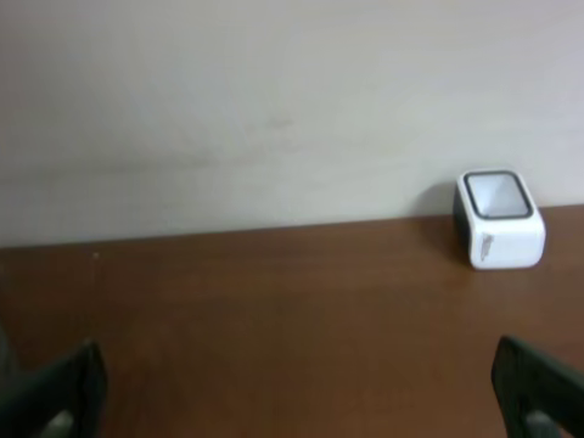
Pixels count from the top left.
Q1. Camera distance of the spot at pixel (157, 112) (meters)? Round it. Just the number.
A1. 0.56

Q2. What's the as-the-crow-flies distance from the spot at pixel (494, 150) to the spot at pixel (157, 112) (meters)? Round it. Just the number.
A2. 0.49

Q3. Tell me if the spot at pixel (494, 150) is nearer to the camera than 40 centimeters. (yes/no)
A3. No

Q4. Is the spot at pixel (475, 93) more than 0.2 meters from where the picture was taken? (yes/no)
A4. Yes

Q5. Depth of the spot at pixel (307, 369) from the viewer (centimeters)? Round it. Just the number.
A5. 41

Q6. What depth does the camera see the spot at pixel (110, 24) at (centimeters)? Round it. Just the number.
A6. 50

